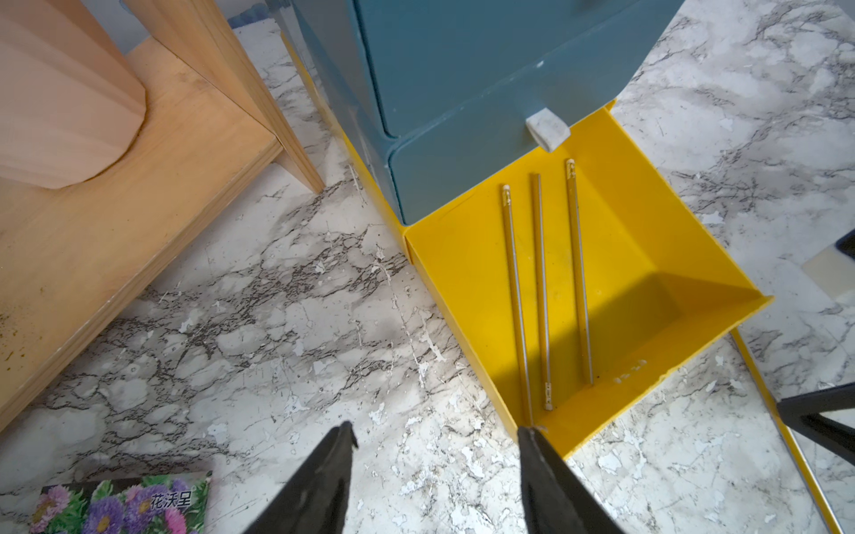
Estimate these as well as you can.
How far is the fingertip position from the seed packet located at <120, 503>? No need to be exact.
Estimated at 26 centimeters.
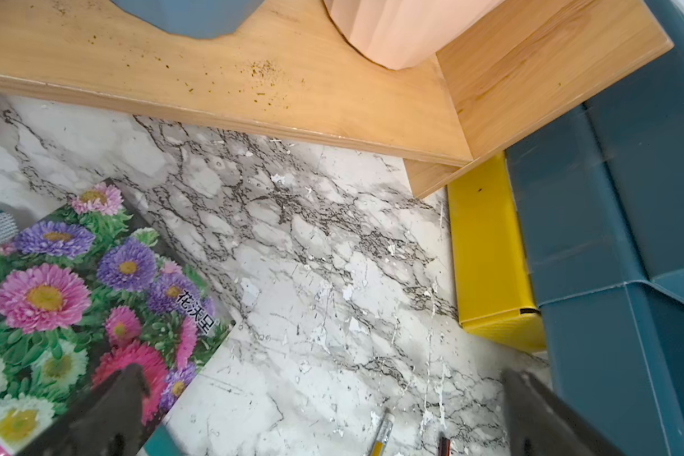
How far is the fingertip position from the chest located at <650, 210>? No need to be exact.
Estimated at 26 centimeters.
